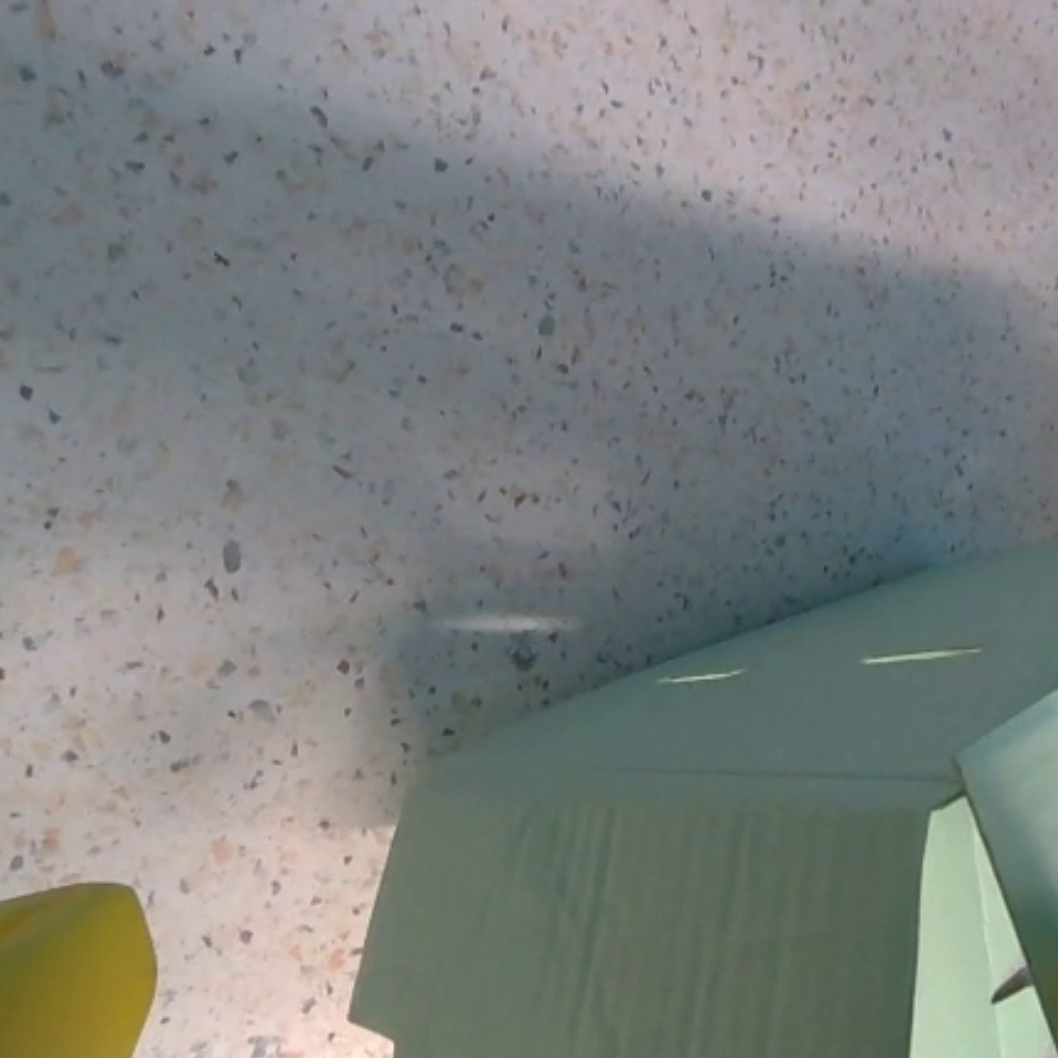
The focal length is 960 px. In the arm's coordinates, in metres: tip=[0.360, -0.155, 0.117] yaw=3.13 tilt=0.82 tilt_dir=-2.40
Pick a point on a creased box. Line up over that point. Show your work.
Creased box: at (805, 813)
Spot straight below the gripper: (274, 799)
Gap right in the image ~ 0.024 m
Gap up in the image ~ 0.010 m
Image right, in the arm's axes = (cos(yaw), sin(yaw)) = (cos(3.13), sin(3.13)) = (-1.000, 0.012)
Image up, in the arm's axes = (-sin(yaw), cos(yaw)) = (-0.012, -1.000)
Move = gap right * image right + gap up * image up = 0.024 * (-1.000, 0.012) + 0.010 * (-0.012, -1.000) = (-0.024, -0.010) m
New position = tip + move = (0.360, -0.155) + (-0.024, -0.010) = (0.336, -0.165) m
Length of the move = sqrt((-0.024)**2 + (-0.010)**2) = 0.026 m
Lined up to begin with (within 0.02 m)? 0.026 >= 0.02, so no
